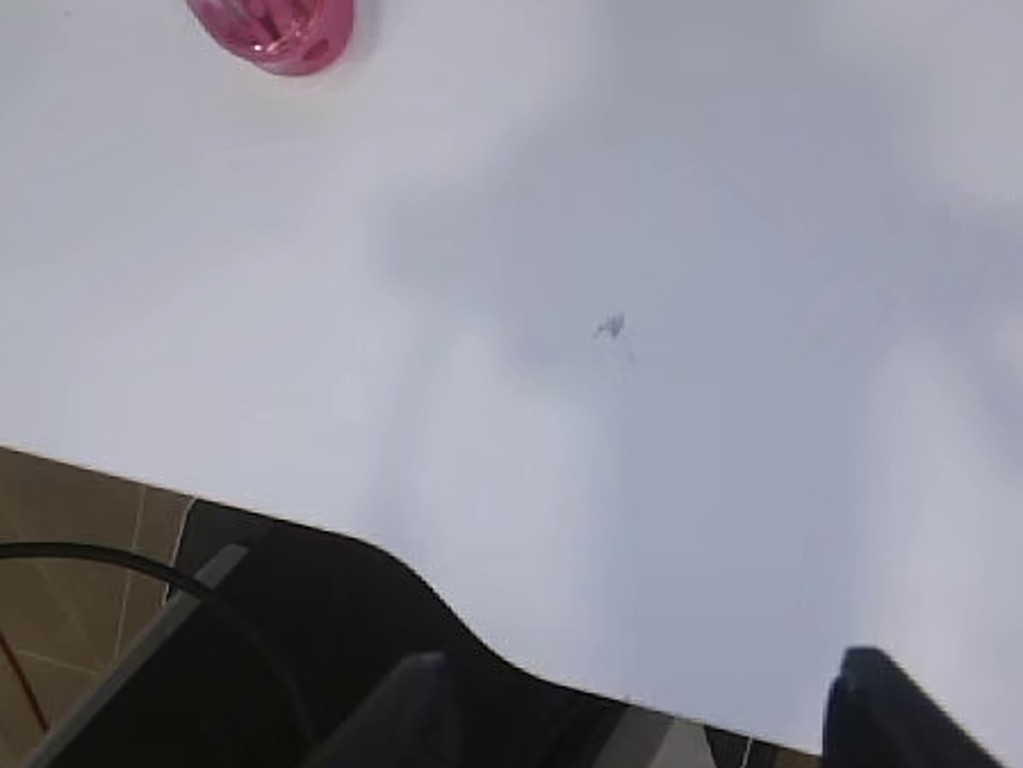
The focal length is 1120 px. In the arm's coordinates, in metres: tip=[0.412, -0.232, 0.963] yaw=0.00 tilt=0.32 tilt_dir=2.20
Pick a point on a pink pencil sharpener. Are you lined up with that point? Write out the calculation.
Pink pencil sharpener: pixel (276, 3)
Going straight down, the gripper lands at: (746, 434)
Gap right in the image ~ -0.119 m
Gap up in the image ~ 0.107 m
Image right, in the arm's axes = (cos(yaw), sin(yaw)) = (cos(0.00), sin(0.00)) = (1.000, 0.000)
Image up, in the arm's axes = (-sin(yaw), cos(yaw)) = (0.000, 1.000)
Move = gap right * image right + gap up * image up = -0.119 * (1.000, 0.000) + 0.107 * (0.000, 1.000) = (-0.119, 0.107) m
Goal = tip + move = (0.412, -0.232) + (-0.119, 0.107) = (0.293, -0.125) m
Distance to move = sqrt((-0.119)**2 + 0.107**2) = 0.160 m
Lined up (within 0.02 m)? 0.160 >= 0.02, so no
